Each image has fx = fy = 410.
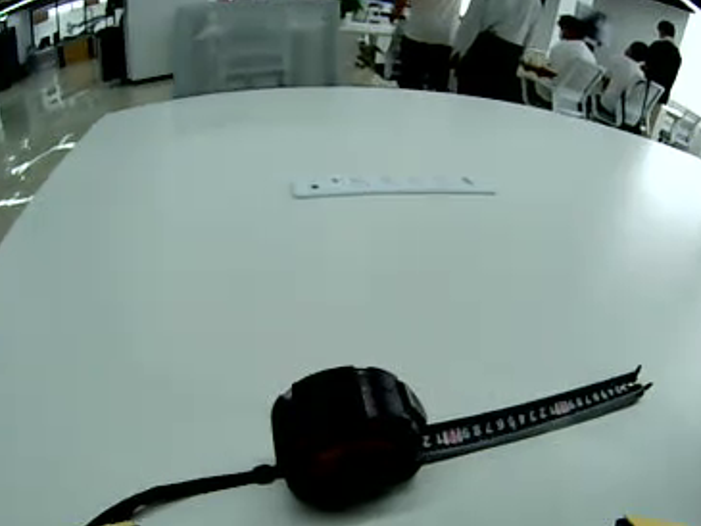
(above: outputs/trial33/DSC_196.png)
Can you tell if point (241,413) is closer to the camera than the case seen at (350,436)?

No.

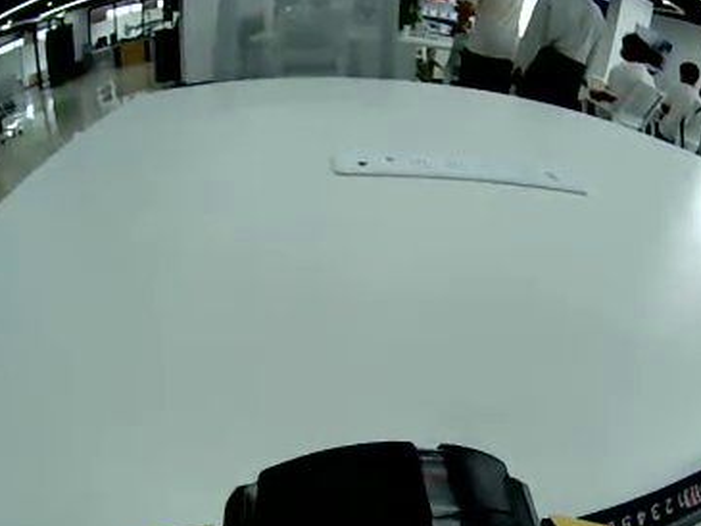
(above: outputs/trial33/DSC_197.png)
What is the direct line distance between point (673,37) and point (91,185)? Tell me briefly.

approx 679.0cm

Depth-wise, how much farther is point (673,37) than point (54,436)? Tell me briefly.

By about 369.9cm.

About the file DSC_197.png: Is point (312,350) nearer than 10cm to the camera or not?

No.

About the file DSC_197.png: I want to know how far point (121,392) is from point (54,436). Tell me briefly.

Around 4.6cm, point to point.

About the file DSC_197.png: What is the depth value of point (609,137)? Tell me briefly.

It's 70.9cm away.

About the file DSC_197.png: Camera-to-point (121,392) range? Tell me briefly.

Its depth is about 17.8cm.

